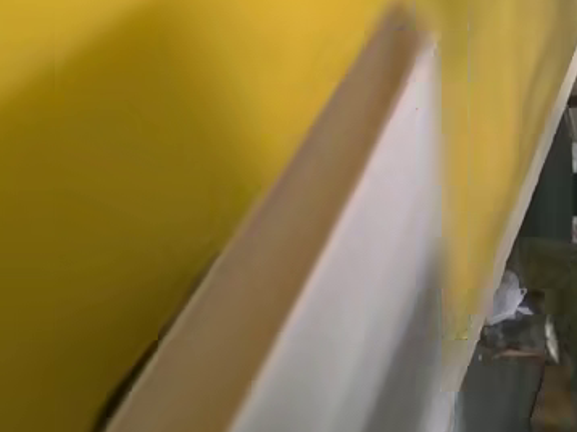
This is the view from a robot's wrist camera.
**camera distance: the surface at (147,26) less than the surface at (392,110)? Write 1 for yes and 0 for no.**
0

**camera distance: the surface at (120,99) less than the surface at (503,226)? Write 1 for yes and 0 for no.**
1

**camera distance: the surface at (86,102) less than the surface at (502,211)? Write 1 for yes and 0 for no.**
1

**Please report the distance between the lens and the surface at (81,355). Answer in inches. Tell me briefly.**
It's 3.2 inches away.

